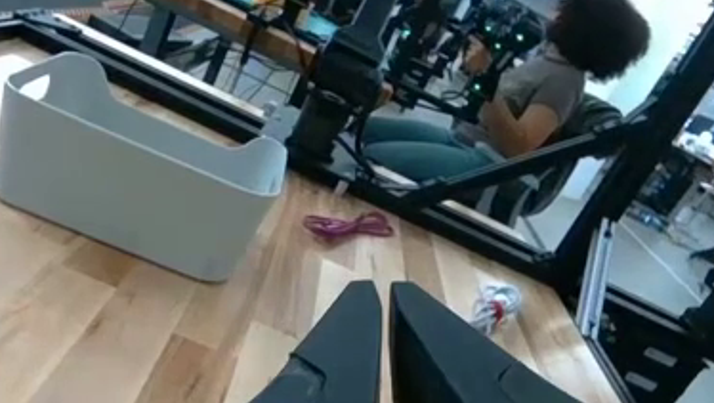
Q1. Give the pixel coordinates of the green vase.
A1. green vase not found

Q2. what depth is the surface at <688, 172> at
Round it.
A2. 474 cm

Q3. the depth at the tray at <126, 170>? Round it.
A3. 41 cm

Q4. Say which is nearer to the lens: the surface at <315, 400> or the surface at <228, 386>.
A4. the surface at <315, 400>

